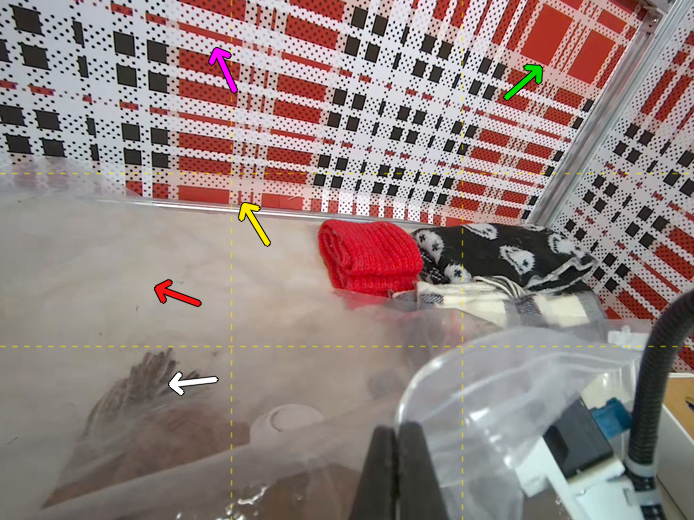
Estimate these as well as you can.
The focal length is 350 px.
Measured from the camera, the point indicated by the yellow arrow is 59.1 cm away.
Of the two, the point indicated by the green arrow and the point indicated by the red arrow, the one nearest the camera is the point indicated by the red arrow.
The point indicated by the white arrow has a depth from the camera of 32.6 cm.
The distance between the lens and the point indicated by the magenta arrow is 45.1 cm.
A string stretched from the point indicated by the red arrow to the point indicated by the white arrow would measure 11.4 cm.
